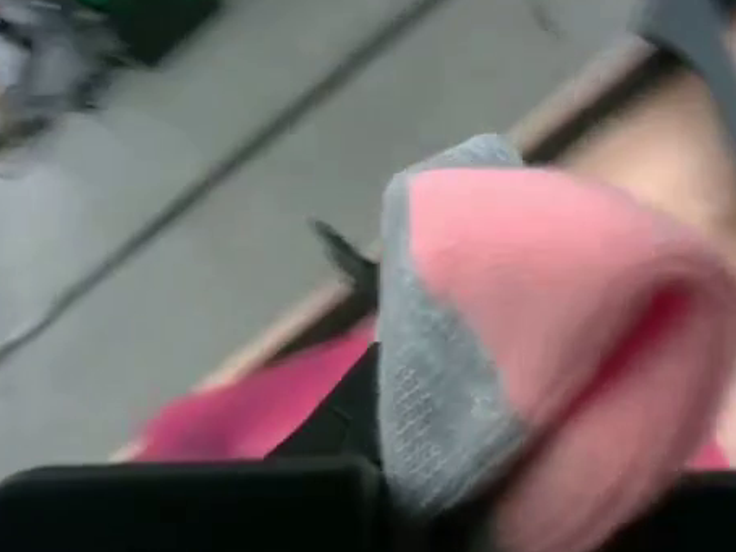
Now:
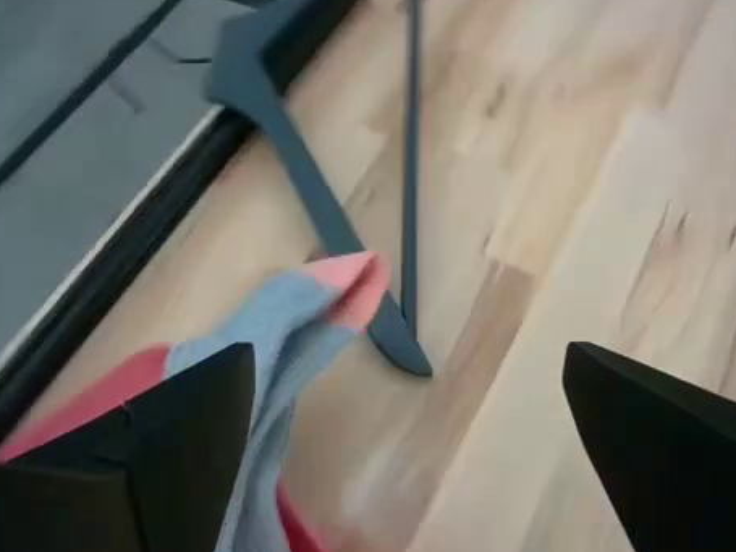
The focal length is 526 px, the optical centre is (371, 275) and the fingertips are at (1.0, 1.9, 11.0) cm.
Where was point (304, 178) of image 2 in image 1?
out of view
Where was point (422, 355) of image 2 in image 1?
out of view
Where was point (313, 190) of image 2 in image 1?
out of view
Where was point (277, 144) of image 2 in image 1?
[713, 91]
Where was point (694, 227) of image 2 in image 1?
out of view
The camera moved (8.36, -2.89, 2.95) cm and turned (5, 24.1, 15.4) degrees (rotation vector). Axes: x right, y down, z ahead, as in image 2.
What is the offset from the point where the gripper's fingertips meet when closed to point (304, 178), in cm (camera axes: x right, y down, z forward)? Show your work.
Same point in image 1: out of view, so can't triangulate
Estimated depth ≈ 32.8 cm
Right of the camera = (x - centre x) × depth / focal length = (304 - 371) × 32.8 / 526 = -4.2 cm
Down from the camera = (y - centre y) × depth / focal length = (178 - 275) × 32.8 / 526 = -6.0 cm
Offset = (right, down, depth) - fingertips = (-4.2, -6.0, 32.8) - (1.0, 1.9, 11.0) = (-5.2, -7.9, 21.8) cm
Between the fingers? no
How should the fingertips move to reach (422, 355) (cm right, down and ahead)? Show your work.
Same point in image 1: out of view, so can't triangulate
Estimated depth ≈ 27.8 cm
Right of the camera = (x - centre x) × depth / focal length = (422 - 371) × 27.8 / 526 = 2.7 cm
Down from the camera = (y - centre y) × depth / focal length = (355 - 275) × 27.8 / 526 = 4.2 cm
Offset = (right, down, depth) - fingertips = (2.7, 4.2, 27.8) - (1.0, 1.9, 11.0) = (1.7, 2.3, 16.8) cm
Between the fingers? no
